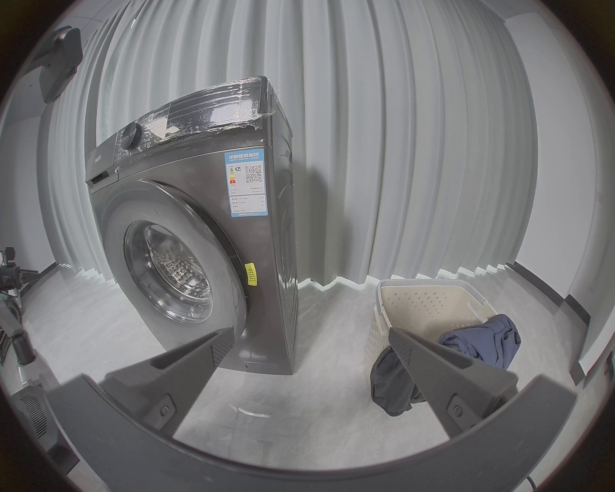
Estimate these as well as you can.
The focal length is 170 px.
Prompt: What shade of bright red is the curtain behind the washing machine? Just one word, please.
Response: Grey

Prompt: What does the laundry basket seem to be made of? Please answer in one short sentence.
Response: It seems to be made of plastic.

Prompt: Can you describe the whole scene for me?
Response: A dark front-loading appliance stands on a pale floor in front of a long pleated curtain. To its right is a light-coloured container with dark fabric in and hanging over it. Two dark gripper fingers reach in from the bottom of the fisheye view.

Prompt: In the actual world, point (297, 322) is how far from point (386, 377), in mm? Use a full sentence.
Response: The distance from point (297, 322) to point (386, 377) is 559 mm.

